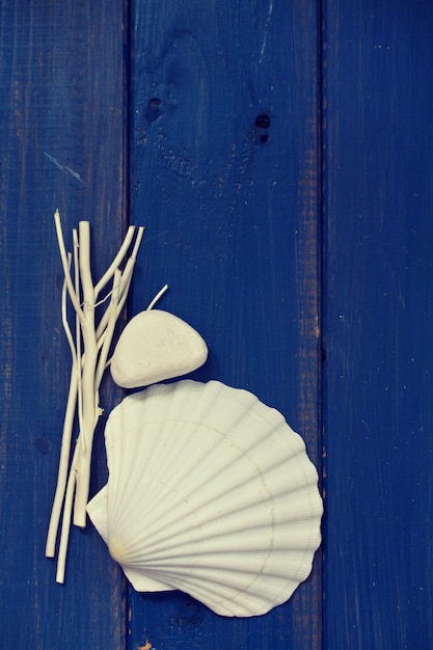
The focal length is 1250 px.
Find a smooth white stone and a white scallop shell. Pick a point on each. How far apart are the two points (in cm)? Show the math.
Smooth white stone: pixel (156, 350), depth: about 57.3 cm
White scallop shell: pixel (208, 496), depth: about 58.0 cm
Offset across the image: about 7.2 cm
Depth offset = 58.0 - 57.3 = 0.7 cm
Distance = sqrt(offset across the image^2 + depth offset^2) = sqrt(7.2^2 + 0.7^2) = 7.2 cm
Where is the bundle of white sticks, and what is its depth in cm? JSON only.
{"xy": [86, 369], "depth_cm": 58.5}
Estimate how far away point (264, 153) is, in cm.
59.9
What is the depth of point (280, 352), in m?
0.596
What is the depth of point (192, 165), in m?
0.598
